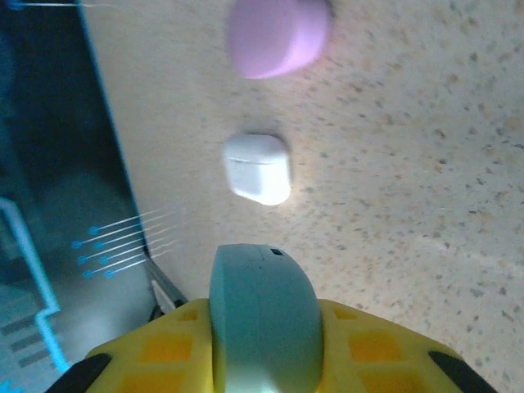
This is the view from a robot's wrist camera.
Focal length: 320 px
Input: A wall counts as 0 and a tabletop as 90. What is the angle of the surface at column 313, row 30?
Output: approximately 2 deg
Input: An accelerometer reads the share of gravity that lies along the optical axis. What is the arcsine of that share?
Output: approximately 31 deg
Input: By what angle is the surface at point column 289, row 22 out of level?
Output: approximately 5 deg
